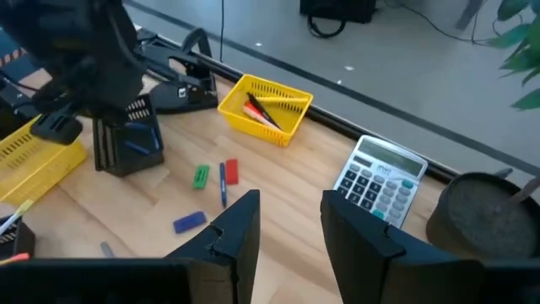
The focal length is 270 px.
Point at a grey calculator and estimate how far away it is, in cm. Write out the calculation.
Location: (383, 171)
Edge pixels: (346, 160), (414, 194)
Size in the image = sqrt((414 - 346)^2 + (194 - 160)^2) = 76 px
Actual size ≈ 12.0 cm
Distance = focal length * actual size / size in the image = 270 * 12.0 / 76 = 42.6 cm
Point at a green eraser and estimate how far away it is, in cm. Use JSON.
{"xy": [201, 173], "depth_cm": 49.5}
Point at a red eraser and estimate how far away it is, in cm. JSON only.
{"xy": [231, 164], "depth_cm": 50.3}
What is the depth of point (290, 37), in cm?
215.4
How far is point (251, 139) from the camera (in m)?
0.542
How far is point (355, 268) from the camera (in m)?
0.076
